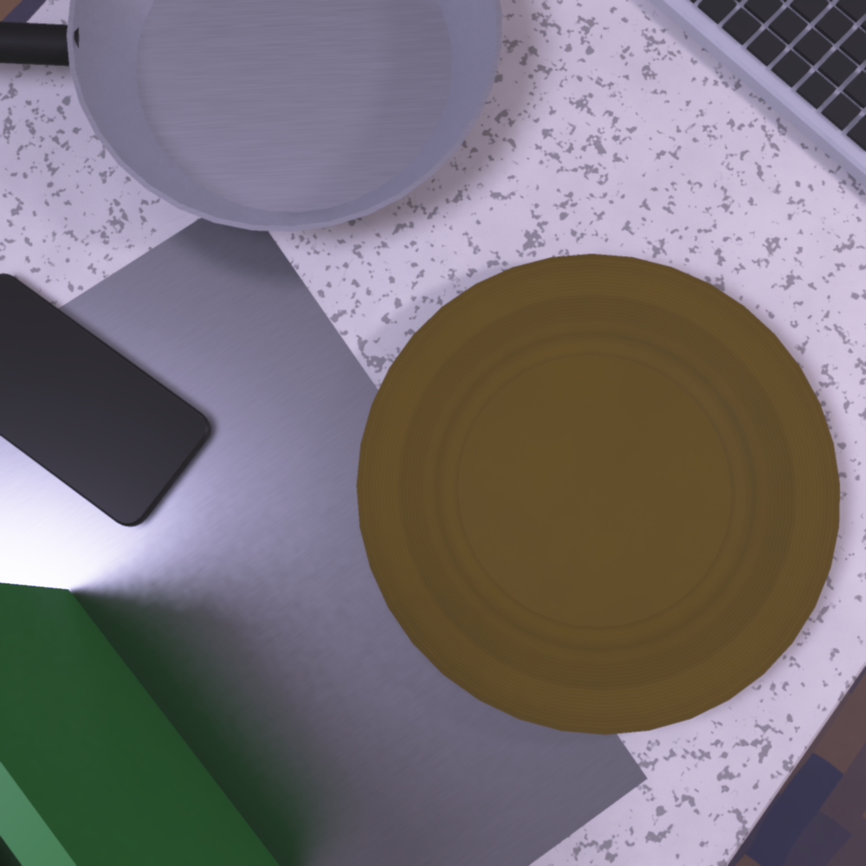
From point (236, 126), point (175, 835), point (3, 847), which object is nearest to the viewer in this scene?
point (175, 835)

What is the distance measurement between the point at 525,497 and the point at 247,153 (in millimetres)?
255

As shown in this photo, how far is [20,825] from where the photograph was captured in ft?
1.183

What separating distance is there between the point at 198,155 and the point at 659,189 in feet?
0.878

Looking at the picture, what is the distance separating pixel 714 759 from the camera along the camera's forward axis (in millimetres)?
577

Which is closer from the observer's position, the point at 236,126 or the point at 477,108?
the point at 477,108

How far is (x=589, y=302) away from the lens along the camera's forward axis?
60.8 centimetres

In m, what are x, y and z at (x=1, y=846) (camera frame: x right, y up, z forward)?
(-0.224, -0.215, 0.566)

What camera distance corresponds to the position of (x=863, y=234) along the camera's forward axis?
2.060 feet

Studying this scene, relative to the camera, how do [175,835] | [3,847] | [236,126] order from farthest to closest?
[236,126], [3,847], [175,835]

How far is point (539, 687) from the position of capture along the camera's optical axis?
0.569 metres

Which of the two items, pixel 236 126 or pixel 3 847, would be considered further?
pixel 236 126

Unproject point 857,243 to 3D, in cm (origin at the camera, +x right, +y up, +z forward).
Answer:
(24.4, 10.9, 62.7)

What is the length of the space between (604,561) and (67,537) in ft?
0.962

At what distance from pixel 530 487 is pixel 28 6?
1357 millimetres

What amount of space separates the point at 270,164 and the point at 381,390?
15.3 centimetres

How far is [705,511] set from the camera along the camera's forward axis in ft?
1.954

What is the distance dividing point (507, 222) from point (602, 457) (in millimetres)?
147

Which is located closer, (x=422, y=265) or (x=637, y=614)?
(x=637, y=614)

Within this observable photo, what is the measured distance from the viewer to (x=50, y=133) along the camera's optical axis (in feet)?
2.093

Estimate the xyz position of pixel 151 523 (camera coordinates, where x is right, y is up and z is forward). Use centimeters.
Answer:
(-15.5, -5.0, 59.8)

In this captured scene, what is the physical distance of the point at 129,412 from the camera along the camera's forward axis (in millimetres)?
601

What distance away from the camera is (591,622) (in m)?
0.585
